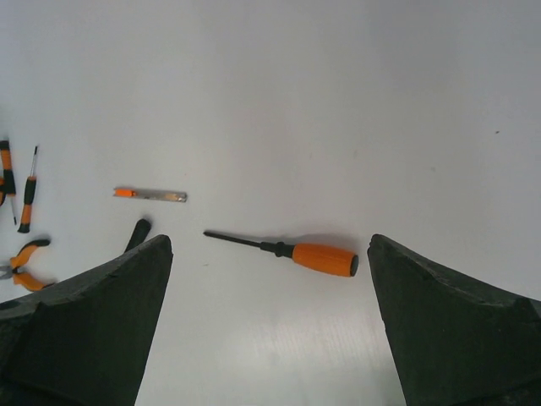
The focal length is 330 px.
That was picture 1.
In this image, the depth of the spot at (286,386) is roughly thirty-seven centimetres.
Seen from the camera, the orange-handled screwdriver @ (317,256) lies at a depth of thirty-three centimetres.
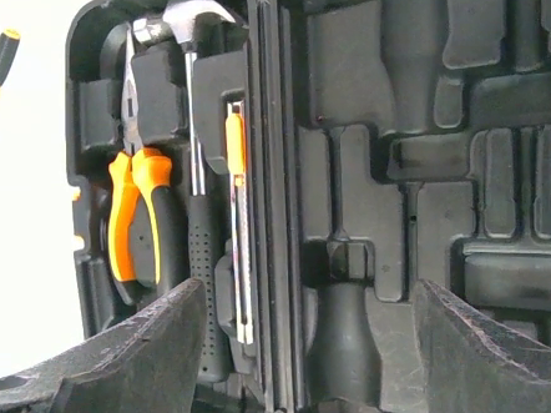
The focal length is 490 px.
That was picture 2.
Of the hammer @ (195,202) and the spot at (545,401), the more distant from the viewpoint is the hammer @ (195,202).
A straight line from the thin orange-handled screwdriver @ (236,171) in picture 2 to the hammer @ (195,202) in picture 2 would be four centimetres long.
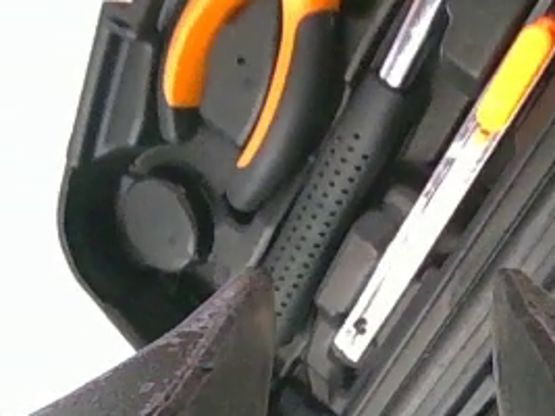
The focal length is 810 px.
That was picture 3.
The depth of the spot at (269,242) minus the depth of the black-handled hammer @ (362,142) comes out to four centimetres.
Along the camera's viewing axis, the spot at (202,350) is ten centimetres out.
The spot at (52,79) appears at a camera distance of thirty-five centimetres.
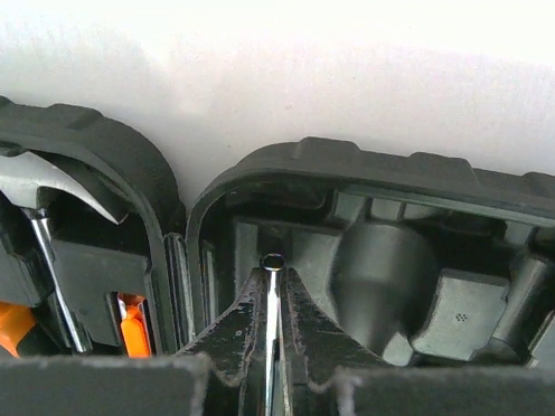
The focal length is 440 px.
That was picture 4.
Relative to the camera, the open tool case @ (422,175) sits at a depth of twelve centimetres.
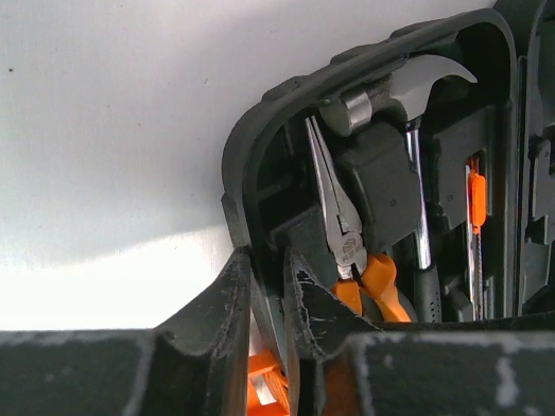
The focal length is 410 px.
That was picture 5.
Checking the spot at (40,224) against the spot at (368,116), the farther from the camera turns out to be the spot at (368,116).
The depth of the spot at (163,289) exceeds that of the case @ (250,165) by three centimetres.
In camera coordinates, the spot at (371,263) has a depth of eighteen centimetres.
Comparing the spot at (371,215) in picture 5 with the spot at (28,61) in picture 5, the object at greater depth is the spot at (371,215) in picture 5.
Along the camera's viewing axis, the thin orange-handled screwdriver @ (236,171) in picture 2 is twenty-five centimetres out.
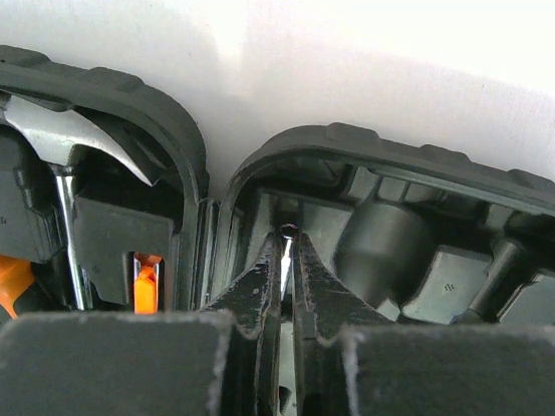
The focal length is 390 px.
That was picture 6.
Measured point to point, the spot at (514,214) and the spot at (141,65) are fourteen centimetres apart.
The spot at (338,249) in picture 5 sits seventeen centimetres from the camera.
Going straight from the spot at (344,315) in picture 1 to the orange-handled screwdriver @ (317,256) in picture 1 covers seven centimetres.
